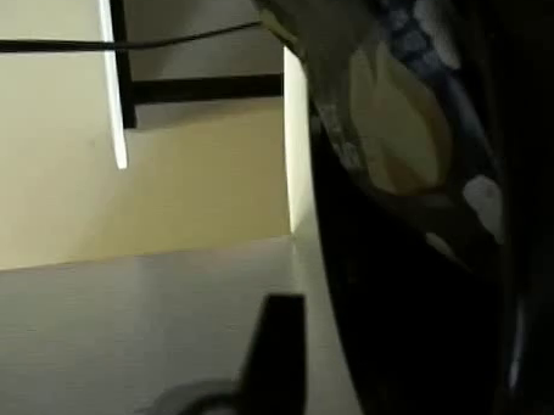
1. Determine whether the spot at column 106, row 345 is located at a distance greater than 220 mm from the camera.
Yes
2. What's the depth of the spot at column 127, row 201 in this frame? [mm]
That's 2719 mm.
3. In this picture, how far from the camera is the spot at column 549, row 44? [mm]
198 mm from the camera.
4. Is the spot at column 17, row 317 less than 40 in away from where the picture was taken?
Yes
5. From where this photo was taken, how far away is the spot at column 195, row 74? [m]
Maybe 2.659 m.
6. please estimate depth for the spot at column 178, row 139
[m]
2.683 m, roughly.
